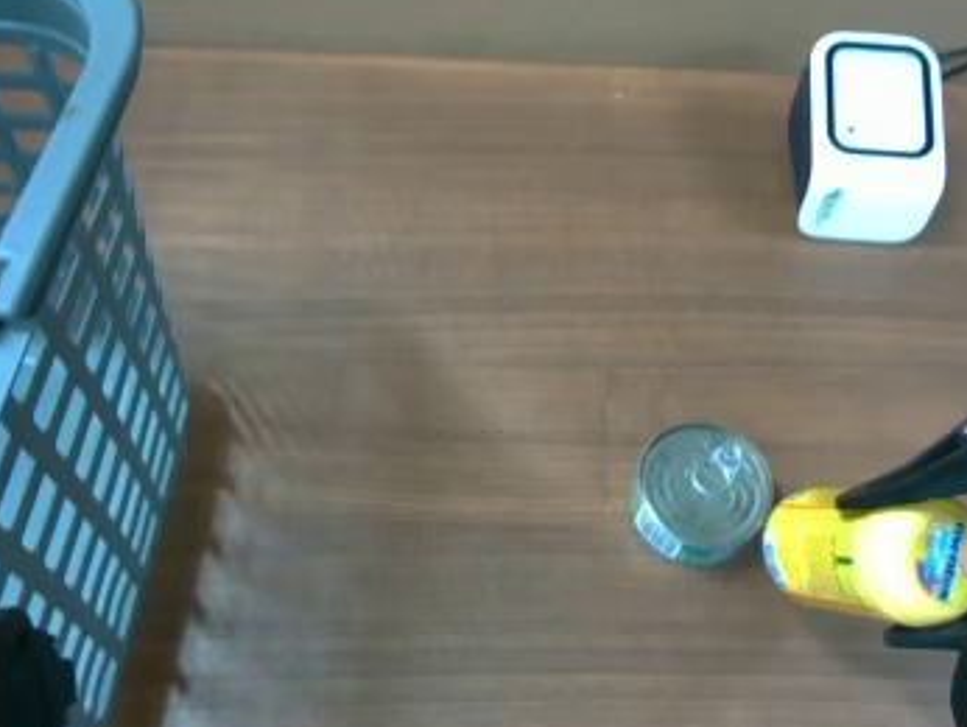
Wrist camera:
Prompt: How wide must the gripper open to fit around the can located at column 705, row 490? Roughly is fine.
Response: about 8 cm

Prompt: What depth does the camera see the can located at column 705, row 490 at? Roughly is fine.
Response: about 50 cm

